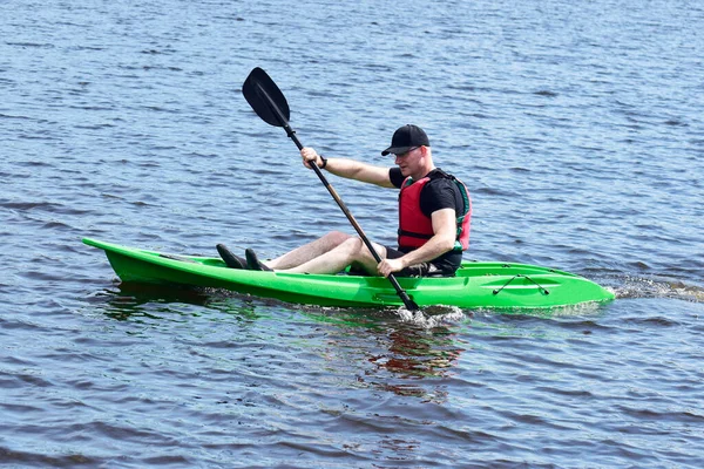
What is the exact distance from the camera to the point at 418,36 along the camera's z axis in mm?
39480

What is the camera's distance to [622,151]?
24685mm

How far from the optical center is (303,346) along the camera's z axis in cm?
1173

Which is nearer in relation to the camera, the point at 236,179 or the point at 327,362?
the point at 327,362

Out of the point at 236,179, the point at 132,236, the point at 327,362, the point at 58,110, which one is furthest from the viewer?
the point at 58,110

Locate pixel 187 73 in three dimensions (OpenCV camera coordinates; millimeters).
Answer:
(-2456, -2403, 29258)

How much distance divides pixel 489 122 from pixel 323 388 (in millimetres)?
16405

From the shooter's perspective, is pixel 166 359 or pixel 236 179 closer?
pixel 166 359

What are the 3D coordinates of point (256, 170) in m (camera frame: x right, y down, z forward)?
(-1.00, -0.67, 20.64)

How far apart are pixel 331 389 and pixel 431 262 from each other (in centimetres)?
296

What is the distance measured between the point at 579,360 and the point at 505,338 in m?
0.73

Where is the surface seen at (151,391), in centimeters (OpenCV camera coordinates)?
(-102, 80, 1005)

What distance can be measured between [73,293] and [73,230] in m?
2.88

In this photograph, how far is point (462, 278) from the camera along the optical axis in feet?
44.4

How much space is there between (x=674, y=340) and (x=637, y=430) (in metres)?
2.94

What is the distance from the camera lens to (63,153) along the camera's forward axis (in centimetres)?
2007

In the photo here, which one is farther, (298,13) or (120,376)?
(298,13)

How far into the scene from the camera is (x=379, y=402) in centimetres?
1040

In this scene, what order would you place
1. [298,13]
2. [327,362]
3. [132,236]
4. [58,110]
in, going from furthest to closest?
[298,13] → [58,110] → [132,236] → [327,362]

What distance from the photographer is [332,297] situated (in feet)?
42.6

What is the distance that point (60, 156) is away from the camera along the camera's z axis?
1977 cm

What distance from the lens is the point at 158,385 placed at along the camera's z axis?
33.5 feet

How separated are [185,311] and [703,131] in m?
16.1
